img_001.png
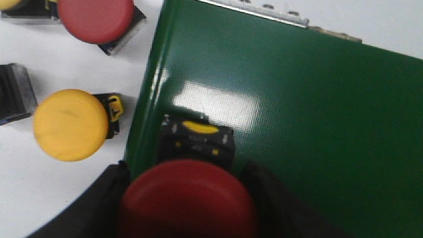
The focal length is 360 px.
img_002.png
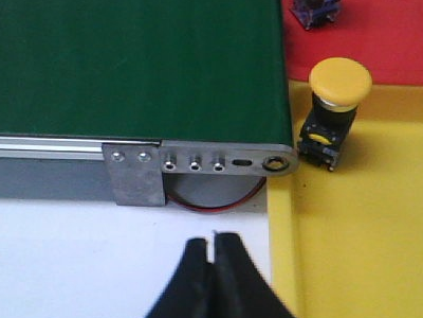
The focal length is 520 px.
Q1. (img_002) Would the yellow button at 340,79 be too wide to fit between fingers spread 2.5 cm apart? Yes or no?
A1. Yes.

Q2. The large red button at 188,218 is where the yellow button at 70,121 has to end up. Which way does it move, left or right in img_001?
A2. Right.

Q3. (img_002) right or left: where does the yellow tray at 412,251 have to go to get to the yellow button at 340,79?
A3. Left.

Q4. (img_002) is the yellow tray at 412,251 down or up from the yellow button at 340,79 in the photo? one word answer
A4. Down.

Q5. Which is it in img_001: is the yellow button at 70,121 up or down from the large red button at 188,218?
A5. Up.

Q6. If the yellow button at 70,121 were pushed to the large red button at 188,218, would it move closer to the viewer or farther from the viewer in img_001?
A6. Closer.

